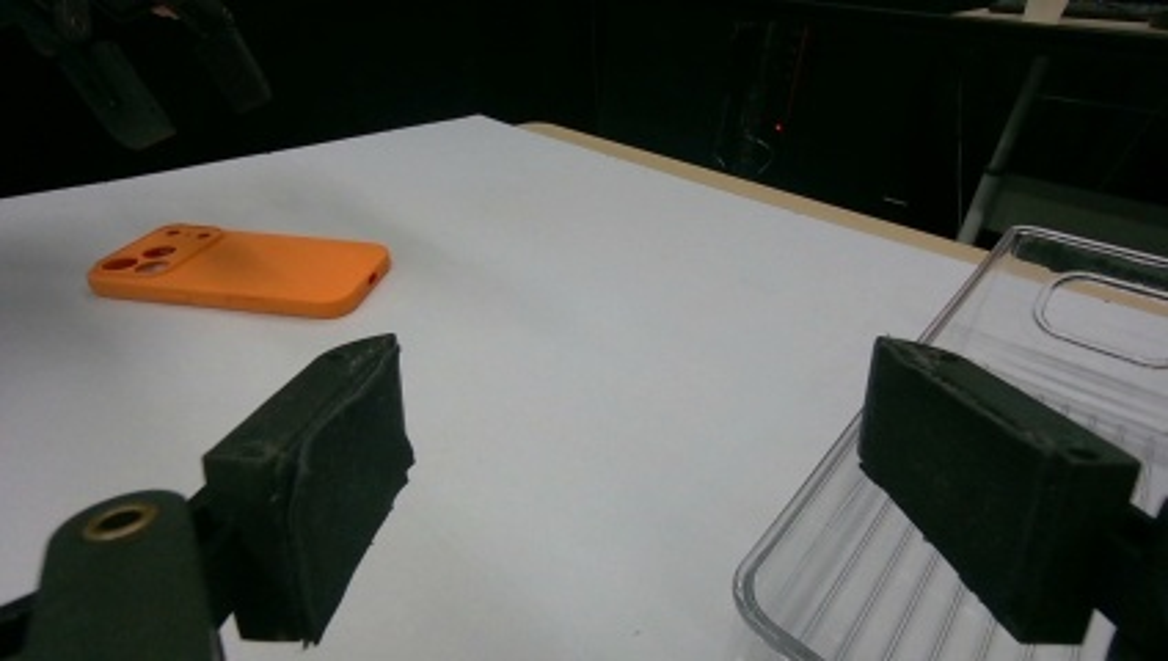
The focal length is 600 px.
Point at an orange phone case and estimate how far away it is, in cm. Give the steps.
Position in the image: (191, 265)
Edge pixels: (104, 256), (376, 283)
Size in pixels = √((376 - 104)² + (283 - 256)²) = 273 px
Physical size ≈ 15.5 cm
Distance from the camera = focal length × physical size / size in pixels = 600 × 15.5 / 273 = 34.1 cm
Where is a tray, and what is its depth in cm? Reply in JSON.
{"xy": [849, 593], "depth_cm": 19.1}
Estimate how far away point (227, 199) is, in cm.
44.7
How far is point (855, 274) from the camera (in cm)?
38.7
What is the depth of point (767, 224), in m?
0.450
